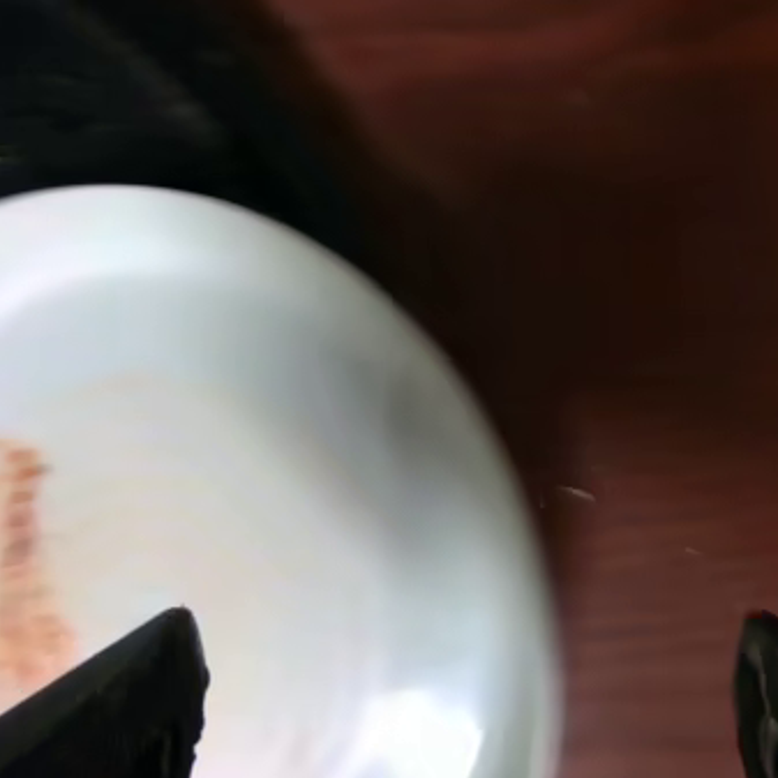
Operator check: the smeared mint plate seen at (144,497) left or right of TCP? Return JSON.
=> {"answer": "left"}
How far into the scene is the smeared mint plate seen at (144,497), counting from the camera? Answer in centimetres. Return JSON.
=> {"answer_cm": 17.6}
